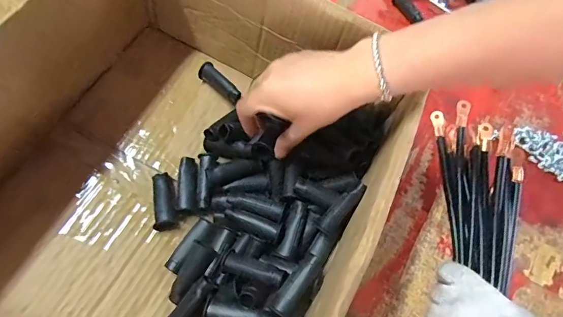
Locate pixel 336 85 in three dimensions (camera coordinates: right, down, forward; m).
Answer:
(0.045, -0.061, 0.324)

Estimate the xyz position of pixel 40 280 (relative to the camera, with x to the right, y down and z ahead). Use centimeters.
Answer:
(-22.8, 11.5, 37.0)

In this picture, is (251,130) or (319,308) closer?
(319,308)

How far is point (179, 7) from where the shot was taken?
1.514 feet

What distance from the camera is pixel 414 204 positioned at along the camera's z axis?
18.81 inches

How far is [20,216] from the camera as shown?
0.384 metres

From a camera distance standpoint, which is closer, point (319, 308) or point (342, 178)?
point (319, 308)

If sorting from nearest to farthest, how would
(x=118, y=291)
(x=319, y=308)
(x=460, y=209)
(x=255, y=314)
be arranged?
(x=319, y=308) → (x=255, y=314) → (x=118, y=291) → (x=460, y=209)

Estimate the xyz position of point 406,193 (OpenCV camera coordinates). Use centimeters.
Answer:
(15.4, 4.4, 48.4)

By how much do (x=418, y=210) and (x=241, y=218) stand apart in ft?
0.730

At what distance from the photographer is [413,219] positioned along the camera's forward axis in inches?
18.51

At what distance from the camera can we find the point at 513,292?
0.438m

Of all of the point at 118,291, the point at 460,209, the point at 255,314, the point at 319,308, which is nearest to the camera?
the point at 319,308

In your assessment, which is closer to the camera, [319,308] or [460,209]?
[319,308]

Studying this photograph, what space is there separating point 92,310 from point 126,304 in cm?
3.0

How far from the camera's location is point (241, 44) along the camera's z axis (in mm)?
465

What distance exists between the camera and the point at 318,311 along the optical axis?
0.315 meters

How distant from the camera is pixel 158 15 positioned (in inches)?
19.12

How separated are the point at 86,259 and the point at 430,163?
0.415m

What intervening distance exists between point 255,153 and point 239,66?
136mm

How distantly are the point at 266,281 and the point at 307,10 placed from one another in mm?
257

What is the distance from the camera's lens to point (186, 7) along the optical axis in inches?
17.98

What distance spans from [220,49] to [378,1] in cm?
29.9
